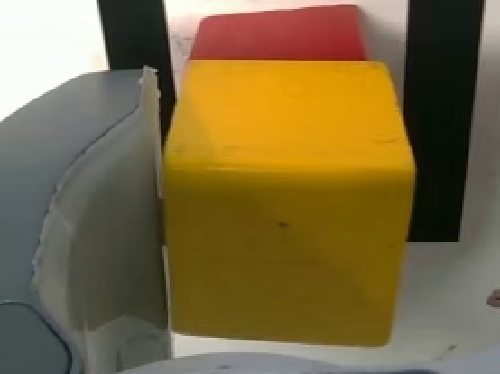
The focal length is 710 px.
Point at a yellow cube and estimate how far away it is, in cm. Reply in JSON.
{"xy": [316, 259], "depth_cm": 12.1}
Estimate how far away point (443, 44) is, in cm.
17.9
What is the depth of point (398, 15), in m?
0.177
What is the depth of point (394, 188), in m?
0.113
